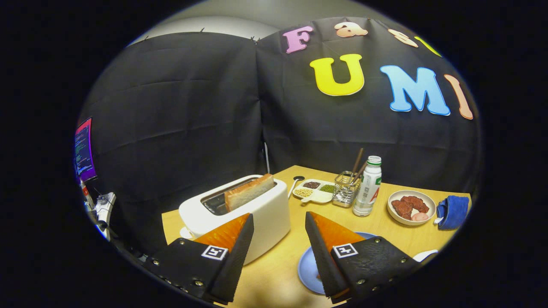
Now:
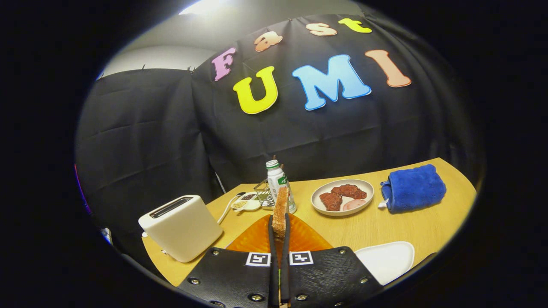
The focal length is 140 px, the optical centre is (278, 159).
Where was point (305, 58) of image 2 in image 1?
[392, 59]
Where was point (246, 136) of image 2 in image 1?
[318, 117]
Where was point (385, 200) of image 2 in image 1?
[439, 218]
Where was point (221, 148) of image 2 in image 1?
[283, 123]
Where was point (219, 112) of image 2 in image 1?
[289, 85]
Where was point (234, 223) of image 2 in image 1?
[300, 217]
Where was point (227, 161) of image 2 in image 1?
[285, 138]
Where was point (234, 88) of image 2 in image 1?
[311, 64]
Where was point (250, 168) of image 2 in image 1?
[312, 151]
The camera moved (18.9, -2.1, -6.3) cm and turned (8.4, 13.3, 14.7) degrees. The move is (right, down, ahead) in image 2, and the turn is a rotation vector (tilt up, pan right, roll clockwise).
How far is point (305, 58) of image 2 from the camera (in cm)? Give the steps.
Match in image 1: (392, 59)
Lens distortion: too large to triangulate
Depth by eye ≈ 58.8 cm
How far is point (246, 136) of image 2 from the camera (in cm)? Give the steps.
Match in image 1: (318, 117)
Lens distortion: too large to triangulate
Depth by eye ≈ 87.0 cm
